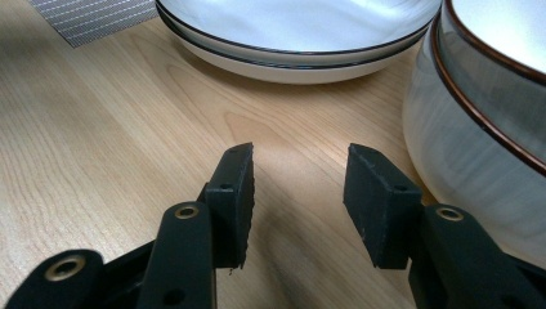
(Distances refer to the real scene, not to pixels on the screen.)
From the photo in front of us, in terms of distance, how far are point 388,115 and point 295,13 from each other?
0.353 ft

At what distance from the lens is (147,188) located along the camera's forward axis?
0.13 m

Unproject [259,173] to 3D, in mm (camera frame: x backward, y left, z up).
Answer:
(-134, 6, -9)

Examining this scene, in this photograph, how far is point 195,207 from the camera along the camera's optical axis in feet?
0.23

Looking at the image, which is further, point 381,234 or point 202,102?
point 202,102

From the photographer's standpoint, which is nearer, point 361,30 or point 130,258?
point 130,258

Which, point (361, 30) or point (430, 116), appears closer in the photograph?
point (430, 116)

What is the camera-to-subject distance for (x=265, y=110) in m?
0.16

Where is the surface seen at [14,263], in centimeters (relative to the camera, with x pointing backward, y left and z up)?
(-10.7, 9.9, -4.2)

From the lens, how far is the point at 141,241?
0.11 m

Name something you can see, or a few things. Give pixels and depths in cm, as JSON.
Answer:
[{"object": "white plate", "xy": [303, 32], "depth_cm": 19.3}, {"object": "bowl", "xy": [489, 116], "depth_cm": 6.7}]

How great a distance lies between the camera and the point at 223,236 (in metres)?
0.07

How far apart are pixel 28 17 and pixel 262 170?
0.23 m

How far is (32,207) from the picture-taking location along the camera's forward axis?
12.1 cm

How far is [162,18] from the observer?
0.15 metres

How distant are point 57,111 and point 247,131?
0.11 metres

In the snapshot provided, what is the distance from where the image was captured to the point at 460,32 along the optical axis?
7.2 cm

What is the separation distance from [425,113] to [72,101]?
17.9 centimetres
